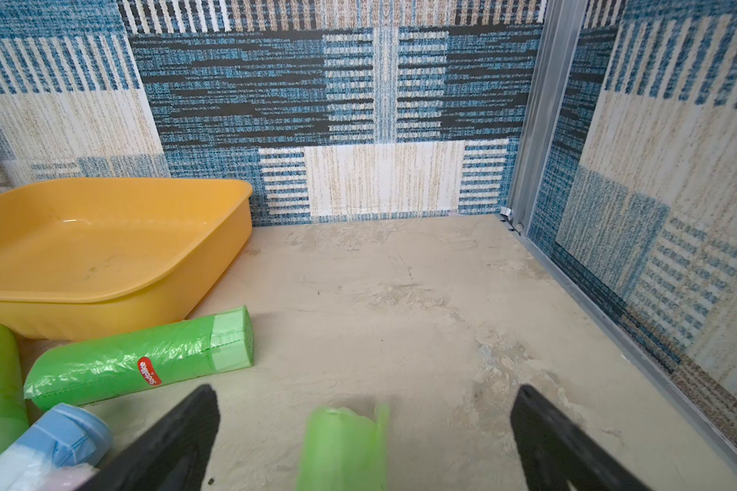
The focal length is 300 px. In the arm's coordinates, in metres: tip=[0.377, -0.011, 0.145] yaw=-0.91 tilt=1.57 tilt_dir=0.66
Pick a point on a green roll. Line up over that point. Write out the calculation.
Green roll: at (340, 454)
Spot straight below the gripper: below the image
Gap right in the image ≈ -0.016 m
Gap up in the image ≈ 0.034 m
Image right, in the arm's axes = (cos(yaw), sin(yaw)) = (cos(-0.91), sin(-0.91)) = (0.614, -0.790)
Image up, in the arm's axes = (-sin(yaw), cos(yaw)) = (0.790, 0.614)
Move = gap right · image right + gap up · image up = -0.016 · (0.614, -0.790) + 0.034 · (0.790, 0.614) = (0.017, 0.034) m
Goal = tip + move = (0.377, -0.011) + (0.017, 0.034) = (0.394, 0.023) m
Distance to move = √(0.017² + 0.034²) = 0.038 m
Lined up before moving (within 0.02 m)? 0.038 ≥ 0.02, so no
